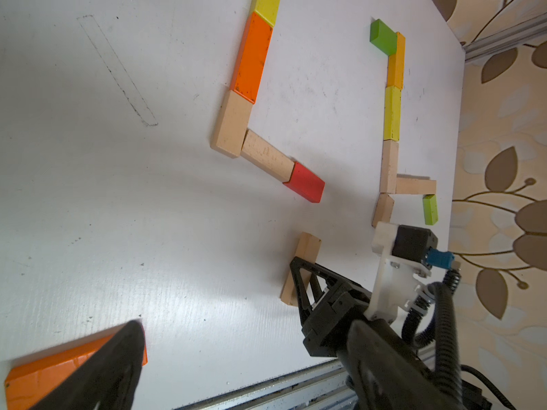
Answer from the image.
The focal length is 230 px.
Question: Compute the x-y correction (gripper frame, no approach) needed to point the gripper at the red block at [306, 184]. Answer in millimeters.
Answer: 77 mm to the right; 23 mm down

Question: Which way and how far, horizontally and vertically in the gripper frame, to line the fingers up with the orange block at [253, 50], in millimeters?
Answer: 8 mm to the right; 116 mm up

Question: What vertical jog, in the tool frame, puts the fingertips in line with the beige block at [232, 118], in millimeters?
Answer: 55 mm up

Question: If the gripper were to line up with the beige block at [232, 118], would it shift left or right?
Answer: Left

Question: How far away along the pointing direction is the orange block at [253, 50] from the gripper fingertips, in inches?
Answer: ~9.0 in

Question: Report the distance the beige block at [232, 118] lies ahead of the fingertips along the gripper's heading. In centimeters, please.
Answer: ~18.7 cm

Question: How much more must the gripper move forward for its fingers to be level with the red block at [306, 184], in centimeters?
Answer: ~20.9 cm

